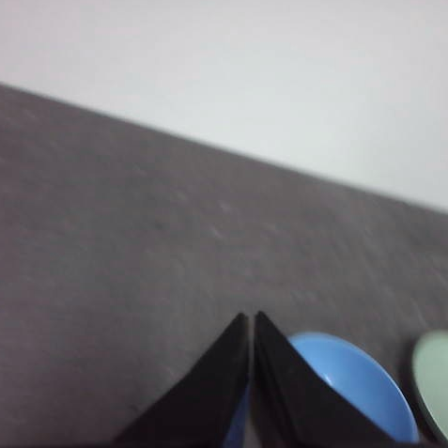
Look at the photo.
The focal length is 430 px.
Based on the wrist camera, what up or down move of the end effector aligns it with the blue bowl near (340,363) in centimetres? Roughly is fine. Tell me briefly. Looks like 20 centimetres down.
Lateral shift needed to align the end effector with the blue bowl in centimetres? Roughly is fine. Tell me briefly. Around 8 centimetres to the right.
